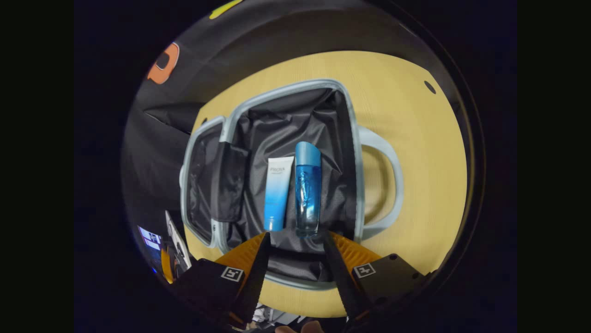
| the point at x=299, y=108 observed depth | 25.1 centimeters. |
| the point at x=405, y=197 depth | 20.5 centimeters. |
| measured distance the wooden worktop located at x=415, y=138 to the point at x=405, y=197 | 12.8 centimeters. |
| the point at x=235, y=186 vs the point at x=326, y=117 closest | The point at x=326, y=117. |
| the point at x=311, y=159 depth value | 21.3 centimeters. |
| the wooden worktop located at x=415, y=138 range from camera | 20.5 centimeters. |
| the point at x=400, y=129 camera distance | 22.2 centimeters. |
